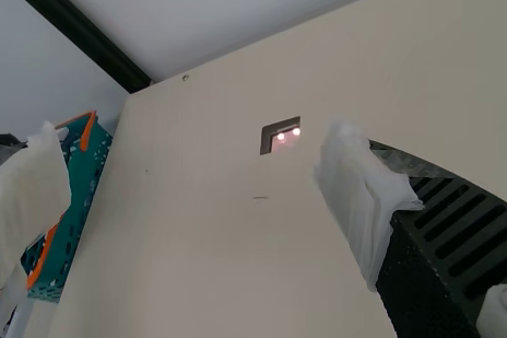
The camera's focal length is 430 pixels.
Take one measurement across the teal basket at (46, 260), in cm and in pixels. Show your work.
Physical size: about 36.4 cm
Edge pixels: (39, 298), (91, 113)
Size in the image = sqrt((91 - 39)^2 + (298 - 113)^2) = 192 px
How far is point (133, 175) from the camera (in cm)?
76.4
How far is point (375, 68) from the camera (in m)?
0.569
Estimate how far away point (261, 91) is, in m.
0.679
